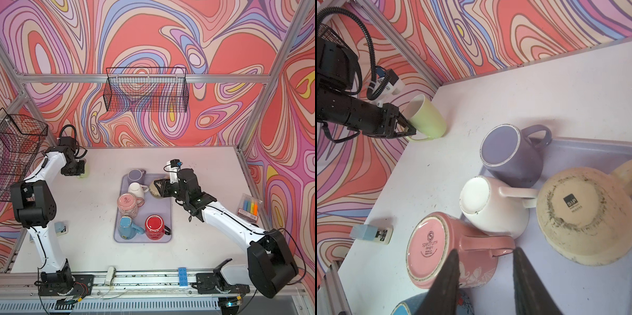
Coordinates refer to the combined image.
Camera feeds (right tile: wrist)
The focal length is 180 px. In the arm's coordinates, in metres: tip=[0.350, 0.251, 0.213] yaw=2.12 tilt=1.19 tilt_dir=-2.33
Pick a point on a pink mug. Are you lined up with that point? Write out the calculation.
Pink mug: at (429, 253)
Spot straight below the gripper: (563, 279)
Error right in the image ≈ -0.134 m
Error up in the image ≈ 0.027 m
Image right, in the arm's axes = (cos(yaw), sin(yaw)) = (cos(2.12), sin(2.12)) = (-0.522, 0.853)
Image up, in the arm's axes = (-sin(yaw), cos(yaw)) = (-0.853, -0.522)
Move = error right × image right + error up × image up = -0.134 × (-0.522, 0.853) + 0.027 × (-0.853, -0.522) = (0.047, -0.128) m
Target = tip + move = (0.350, 0.251) + (0.047, -0.128) = (0.397, 0.123) m
Distance to move = √(0.047² + (-0.128)²) = 0.136 m
Lined up (within 0.02 m)? 0.136 ≥ 0.02, so no
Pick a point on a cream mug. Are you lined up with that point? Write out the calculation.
Cream mug: at (587, 215)
Spot straight below the gripper: (563, 279)
Error right in the image ≈ 0.053 m
Error up in the image ≈ 0.041 m
Image right, in the arm's axes = (cos(yaw), sin(yaw)) = (cos(2.12), sin(2.12)) = (-0.522, 0.853)
Image up, in the arm's axes = (-sin(yaw), cos(yaw)) = (-0.853, -0.522)
Move = error right × image right + error up × image up = 0.053 × (-0.522, 0.853) + 0.041 × (-0.853, -0.522) = (-0.063, 0.024) m
Target = tip + move = (0.350, 0.251) + (-0.063, 0.024) = (0.287, 0.275) m
Distance to move = √((-0.063)² + 0.024²) = 0.067 m
Lined up (within 0.02 m)? 0.067 ≥ 0.02, so no
